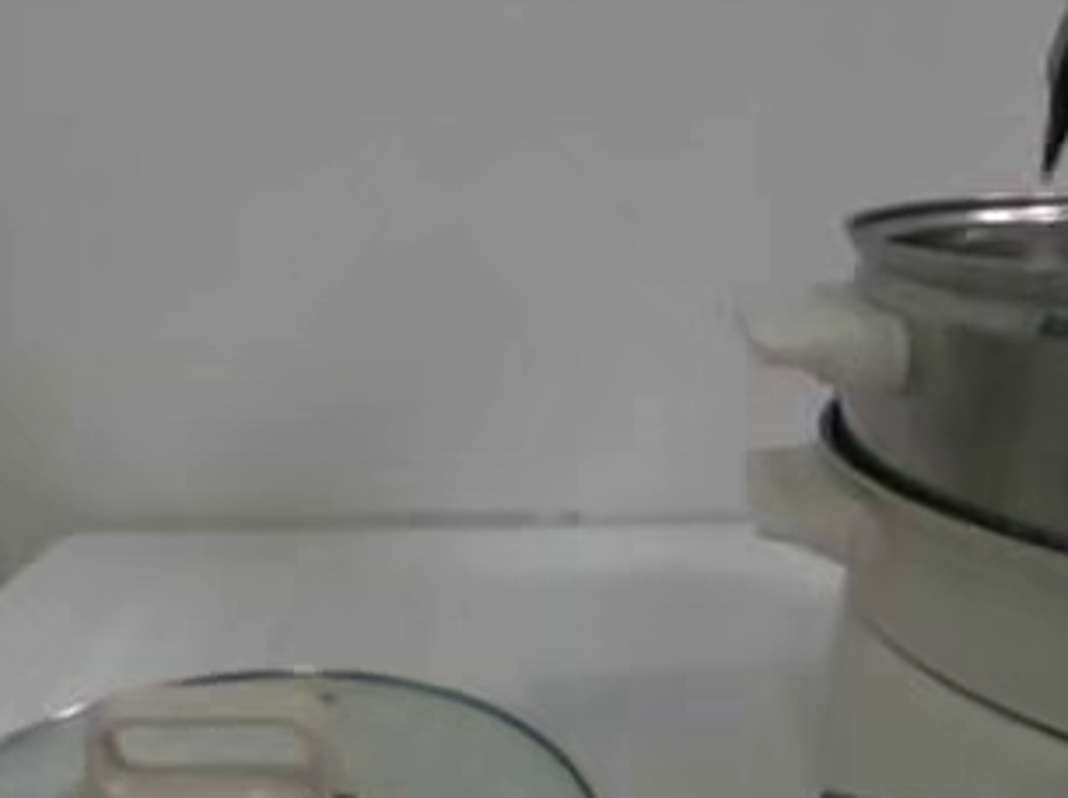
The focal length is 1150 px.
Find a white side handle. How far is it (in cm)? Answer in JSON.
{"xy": [828, 337], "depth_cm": 35.2}
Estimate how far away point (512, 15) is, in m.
0.647
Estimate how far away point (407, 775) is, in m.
0.474
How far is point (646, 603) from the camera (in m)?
0.637
